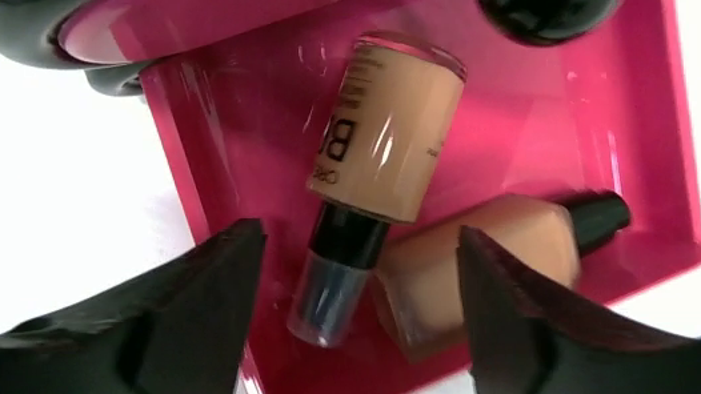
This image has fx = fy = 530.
Please tell me how long the tan bottle at pixel (401, 87) is.
I make the tan bottle at pixel (401, 87) about 0.095 m.
What's the grasp width for the tan bottle at pixel (401, 87)?
0.034 m or so.
Is the dark cap at pixel (600, 213) or the tan bottle at pixel (401, 87) the nearer one?
The tan bottle is nearer the lens.
